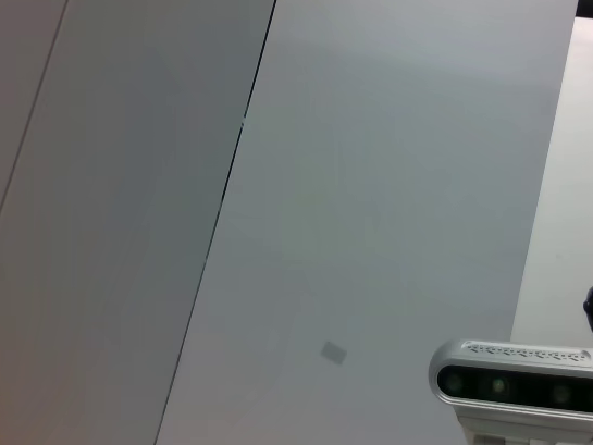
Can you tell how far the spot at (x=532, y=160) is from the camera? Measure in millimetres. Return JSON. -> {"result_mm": 828}
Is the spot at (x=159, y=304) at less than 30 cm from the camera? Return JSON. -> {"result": false}
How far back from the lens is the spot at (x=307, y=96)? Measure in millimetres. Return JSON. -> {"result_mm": 887}
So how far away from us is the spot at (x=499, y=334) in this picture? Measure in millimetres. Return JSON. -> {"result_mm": 800}
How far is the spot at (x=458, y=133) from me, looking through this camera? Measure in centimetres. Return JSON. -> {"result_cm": 84.6}
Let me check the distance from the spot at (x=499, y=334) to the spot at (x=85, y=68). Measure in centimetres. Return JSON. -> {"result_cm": 55.2}
